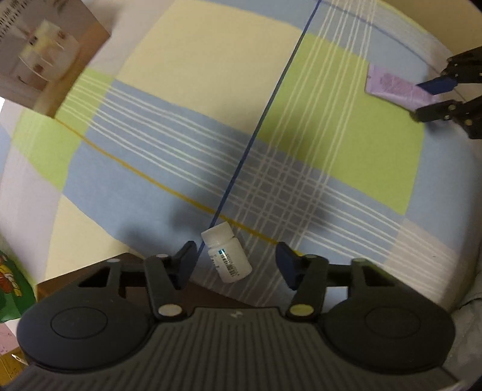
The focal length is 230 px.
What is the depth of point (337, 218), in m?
0.183
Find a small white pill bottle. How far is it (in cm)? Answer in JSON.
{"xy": [226, 252], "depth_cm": 16.5}
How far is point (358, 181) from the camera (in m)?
0.183
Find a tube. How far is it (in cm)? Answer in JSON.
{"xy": [391, 85], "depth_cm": 17.5}
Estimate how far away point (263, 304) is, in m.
0.182
